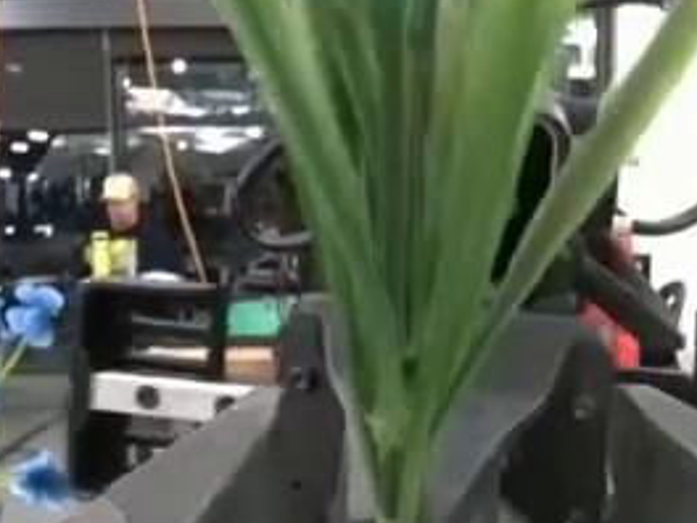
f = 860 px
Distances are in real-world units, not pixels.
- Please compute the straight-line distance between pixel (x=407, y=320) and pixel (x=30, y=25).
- 5.27 meters.
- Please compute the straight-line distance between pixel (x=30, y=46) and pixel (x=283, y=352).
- 5.16 meters.
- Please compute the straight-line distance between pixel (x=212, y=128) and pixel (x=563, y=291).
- 4.96 meters.
